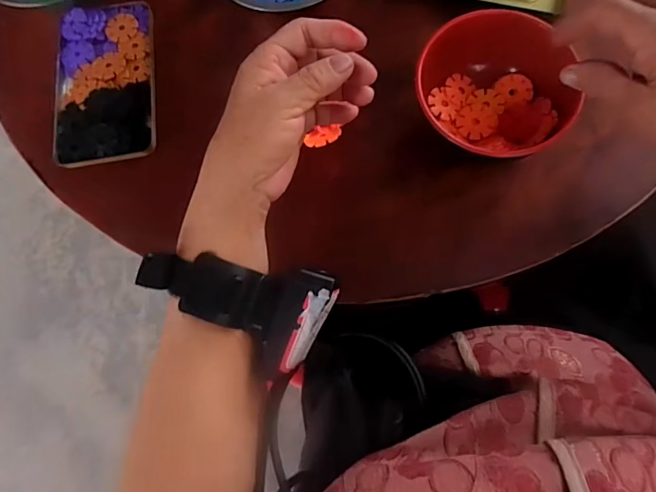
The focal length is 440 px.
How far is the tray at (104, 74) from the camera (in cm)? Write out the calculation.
Edges: (103, 7), (103, 163)
Actual size ~ 15.1 cm
Size in the image = 163 - 7 = 156 px
Distance from the camera = focal length * actual size / size in the image = 440 * 15.1 / 156 = 42.6 cm
